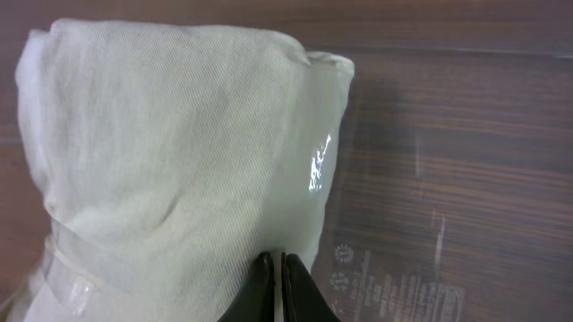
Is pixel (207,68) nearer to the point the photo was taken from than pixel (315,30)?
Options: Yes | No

Yes

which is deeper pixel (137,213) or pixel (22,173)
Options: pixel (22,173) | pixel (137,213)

pixel (22,173)

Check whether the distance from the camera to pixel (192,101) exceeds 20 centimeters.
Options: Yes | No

No

